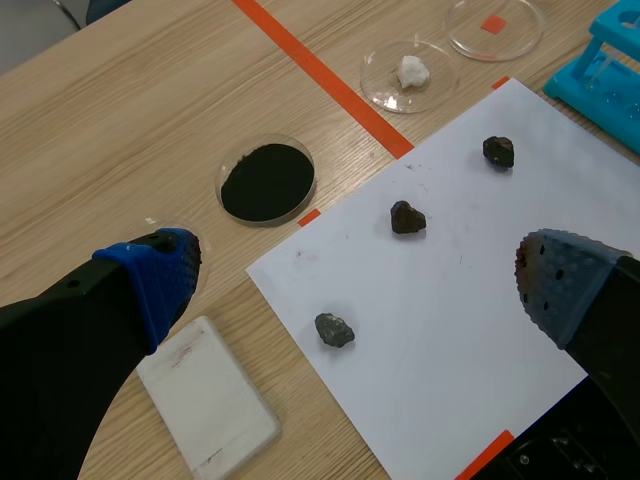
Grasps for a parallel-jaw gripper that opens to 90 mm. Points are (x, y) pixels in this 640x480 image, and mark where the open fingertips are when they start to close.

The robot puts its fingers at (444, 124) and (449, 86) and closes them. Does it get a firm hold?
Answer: No

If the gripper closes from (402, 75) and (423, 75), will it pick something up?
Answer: No

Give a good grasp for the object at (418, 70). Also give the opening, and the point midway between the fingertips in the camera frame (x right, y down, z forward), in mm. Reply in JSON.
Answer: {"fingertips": [[386, 74], [439, 76]], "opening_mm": 50, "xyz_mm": [85, -164, 373]}

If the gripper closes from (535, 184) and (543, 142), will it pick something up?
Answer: No

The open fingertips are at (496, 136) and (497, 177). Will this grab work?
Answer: Yes

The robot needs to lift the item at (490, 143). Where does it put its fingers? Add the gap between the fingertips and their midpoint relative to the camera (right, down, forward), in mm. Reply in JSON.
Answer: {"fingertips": [[491, 133], [502, 181]], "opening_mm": 48, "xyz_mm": [144, -76, 326]}

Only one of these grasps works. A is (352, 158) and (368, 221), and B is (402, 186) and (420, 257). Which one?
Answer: B

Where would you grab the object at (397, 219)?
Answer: [[376, 217], [438, 226]]

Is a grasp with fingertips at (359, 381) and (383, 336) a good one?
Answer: No

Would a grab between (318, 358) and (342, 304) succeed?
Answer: Yes

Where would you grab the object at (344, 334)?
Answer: [[321, 358], [347, 308]]

